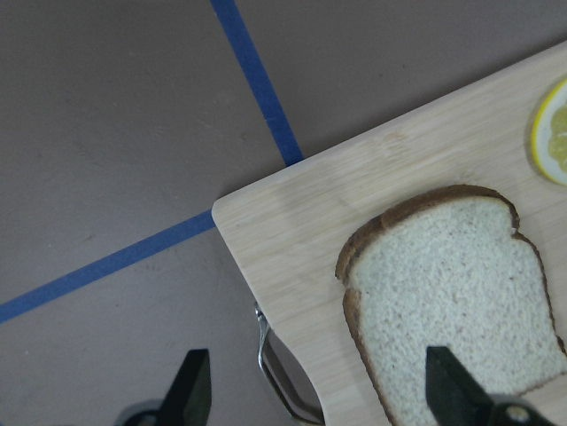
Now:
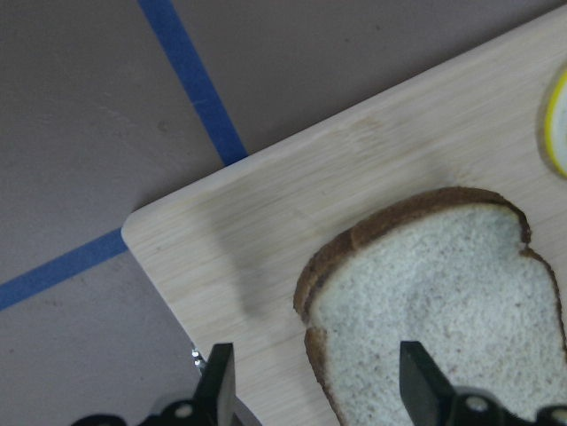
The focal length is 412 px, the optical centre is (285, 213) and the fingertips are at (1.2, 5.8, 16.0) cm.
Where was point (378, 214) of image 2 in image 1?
[402, 203]
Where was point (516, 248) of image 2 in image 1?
[508, 232]
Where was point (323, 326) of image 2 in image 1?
[359, 288]
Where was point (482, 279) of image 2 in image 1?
[482, 256]
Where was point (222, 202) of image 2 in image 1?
[286, 192]
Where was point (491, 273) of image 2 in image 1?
[489, 252]
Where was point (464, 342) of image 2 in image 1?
[469, 307]
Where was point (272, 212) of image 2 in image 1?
[322, 200]
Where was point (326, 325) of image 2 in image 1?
[361, 287]
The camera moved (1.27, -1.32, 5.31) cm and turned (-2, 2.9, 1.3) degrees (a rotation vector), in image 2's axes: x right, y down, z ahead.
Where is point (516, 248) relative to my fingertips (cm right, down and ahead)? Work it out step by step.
In image 1: (508, 232)
Lens distortion: small
Corrected for the turn = (508, 232) rotated by (2, -2.9, -1.3) degrees = (482, 213)
Shift in y = 213 − 248 = -35 px
Pixels from centre = 213 − 213 = 0 px
Depth = (focal length × move down − pixels from centre × move ahead) ÷ shift = (412 × (-1.32) − 0 × 5.31) ÷ (-35) = (-543.84 − 0) ÷ (-35) = -543.84 ÷ (-35) = 15.5 cm
Right of the camera = (x − centre x) × depth ÷ focal length = (516 − 285) × 15.5 ÷ 412 = 8.7 cm
Down from the camera = (y − centre y) × depth ÷ focal length = (248 − 213) × 15.5 ÷ 412 = 1.3 cm
From the fingertips = (right, down, depth) − fingertips = (8.7, 1.3, 15.5) − (1.2, 5.8, 16.0) = (7.5, -4.5, -0.5) cm
Between the fingers? no
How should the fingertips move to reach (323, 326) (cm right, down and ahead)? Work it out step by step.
In image 1: (359, 288)
Lens distortion: small
Corrected for the turn = (359, 288) rotated by (2, -2.9, -1.3) degrees = (339, 271)
Shift in y = 271 − 326 = -55 px
Pixels from centre = 271 − 213 = 58 px
Depth = (focal length × move down − pixels from centre × move ahead) ÷ shift = (412 × (-1.32) − 58 × 5.31) ÷ (-55) = (-543.84 − 307.98) ÷ (-55) = -851.82 ÷ (-55) = 15.5 cm
Right of the camera = (x − centre x) × depth ÷ focal length = (323 − 285) × 15.5 ÷ 412 = 1.4 cm
Down from the camera = (y − centre y) × depth ÷ focal length = (326 − 213) × 15.5 ÷ 412 = 4.3 cm
From the fingertips = (right, down, depth) − fingertips = (1.4, 4.3, 15.5) − (1.2, 5.8, 16.0) = (0.2, -1.5, -0.5) cm
Between the fingers? maybe
